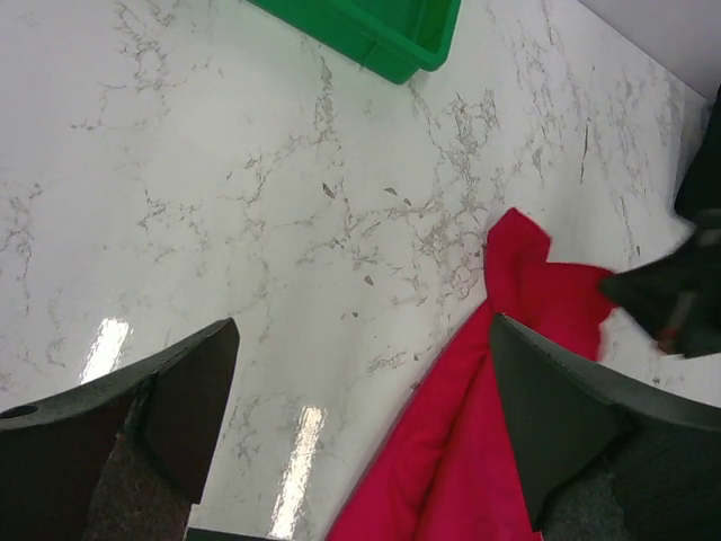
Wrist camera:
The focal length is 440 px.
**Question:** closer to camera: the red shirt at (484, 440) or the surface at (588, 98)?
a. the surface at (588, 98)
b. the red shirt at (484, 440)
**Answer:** b

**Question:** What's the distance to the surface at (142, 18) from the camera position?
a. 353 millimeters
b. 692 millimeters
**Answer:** a

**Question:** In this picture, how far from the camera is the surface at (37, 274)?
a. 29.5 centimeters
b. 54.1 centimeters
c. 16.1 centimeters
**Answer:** a

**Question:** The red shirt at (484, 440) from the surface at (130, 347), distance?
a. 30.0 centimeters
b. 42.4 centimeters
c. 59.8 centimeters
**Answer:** a

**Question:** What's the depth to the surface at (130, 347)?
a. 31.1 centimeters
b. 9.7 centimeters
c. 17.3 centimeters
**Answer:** a

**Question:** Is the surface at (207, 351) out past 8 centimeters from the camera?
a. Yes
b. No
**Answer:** a

